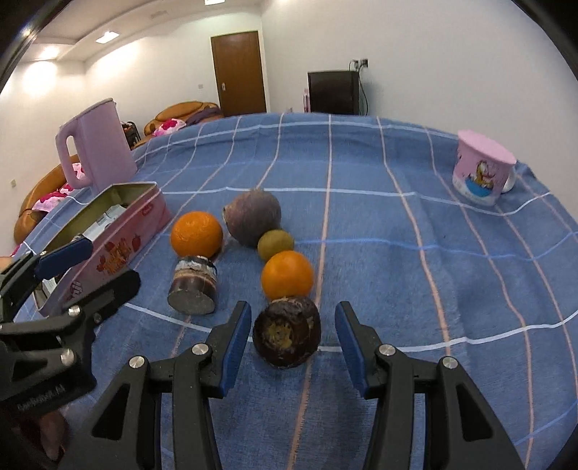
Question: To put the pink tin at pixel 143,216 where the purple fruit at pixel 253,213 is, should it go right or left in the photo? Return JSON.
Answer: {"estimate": "right"}

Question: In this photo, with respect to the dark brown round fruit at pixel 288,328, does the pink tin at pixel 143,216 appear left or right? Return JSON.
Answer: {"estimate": "left"}

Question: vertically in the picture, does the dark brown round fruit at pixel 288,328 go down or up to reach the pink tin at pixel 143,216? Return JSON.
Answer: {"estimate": "up"}

